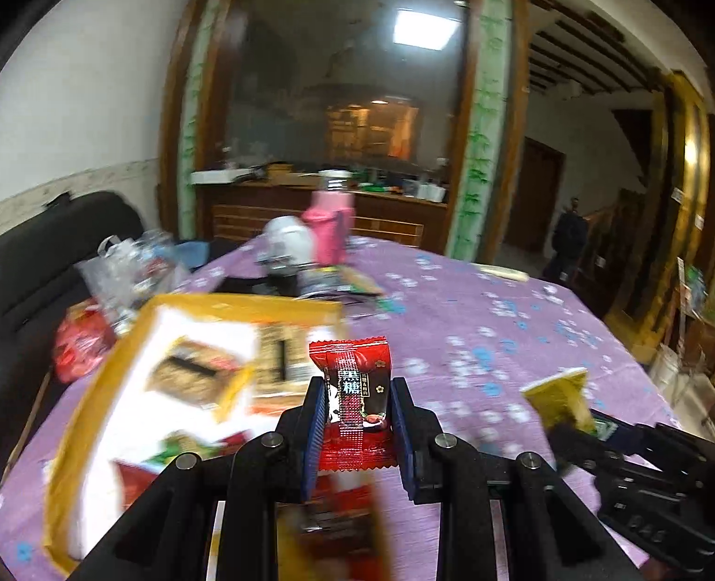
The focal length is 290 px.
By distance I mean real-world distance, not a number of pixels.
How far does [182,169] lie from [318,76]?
0.884 metres

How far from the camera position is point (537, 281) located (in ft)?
2.261

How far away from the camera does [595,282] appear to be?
2314 mm

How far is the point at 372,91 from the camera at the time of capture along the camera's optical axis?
1.154 metres

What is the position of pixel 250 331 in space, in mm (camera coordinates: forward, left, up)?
(308, 121, -45)

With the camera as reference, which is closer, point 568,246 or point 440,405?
point 440,405

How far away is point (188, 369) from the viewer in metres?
0.227

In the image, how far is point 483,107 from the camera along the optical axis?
43.23 inches

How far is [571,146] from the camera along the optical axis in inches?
133.43

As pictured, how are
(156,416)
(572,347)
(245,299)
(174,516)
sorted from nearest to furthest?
(174,516) → (156,416) → (245,299) → (572,347)

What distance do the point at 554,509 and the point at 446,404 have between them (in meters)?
0.239

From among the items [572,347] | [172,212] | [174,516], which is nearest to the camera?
[174,516]

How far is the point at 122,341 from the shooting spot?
210mm

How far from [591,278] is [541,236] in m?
1.989

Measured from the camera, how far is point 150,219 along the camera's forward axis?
1.367 meters

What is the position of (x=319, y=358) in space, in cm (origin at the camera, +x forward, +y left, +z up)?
(12.3, 1.7, -3.0)

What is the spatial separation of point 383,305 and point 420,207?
0.886 metres

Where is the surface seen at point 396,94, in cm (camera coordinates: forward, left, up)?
(114.8, -19.0, 95.5)

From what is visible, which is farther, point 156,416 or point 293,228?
point 293,228

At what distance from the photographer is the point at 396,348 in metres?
0.347

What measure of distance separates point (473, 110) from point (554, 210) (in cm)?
416.3

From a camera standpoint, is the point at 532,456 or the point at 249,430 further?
the point at 249,430

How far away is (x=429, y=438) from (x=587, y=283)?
136.68 inches
